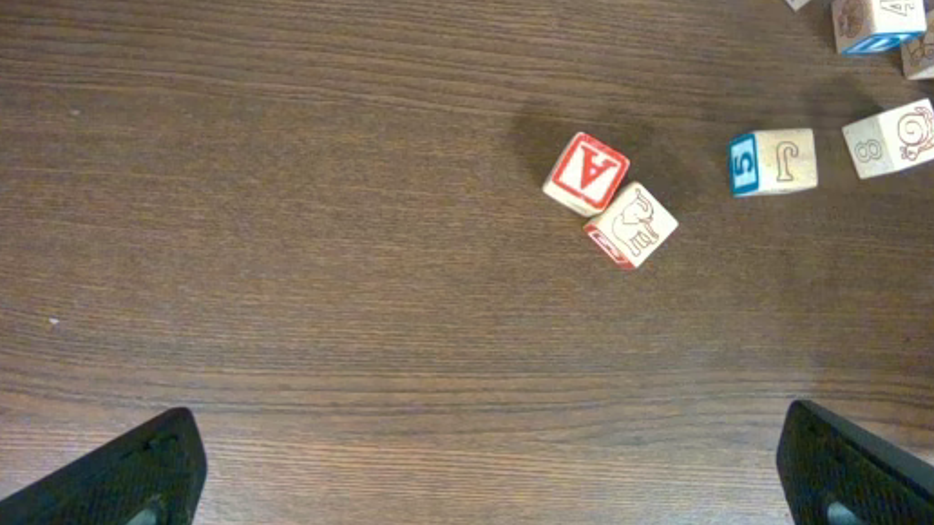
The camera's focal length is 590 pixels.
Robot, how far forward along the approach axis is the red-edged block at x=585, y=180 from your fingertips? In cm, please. around 19.7 cm
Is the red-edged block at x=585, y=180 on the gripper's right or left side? right
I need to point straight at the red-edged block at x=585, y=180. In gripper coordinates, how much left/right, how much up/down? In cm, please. 4.4 cm to the right, 3.2 cm down
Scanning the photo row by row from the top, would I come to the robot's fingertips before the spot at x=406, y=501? yes
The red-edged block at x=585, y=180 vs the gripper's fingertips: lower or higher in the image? higher
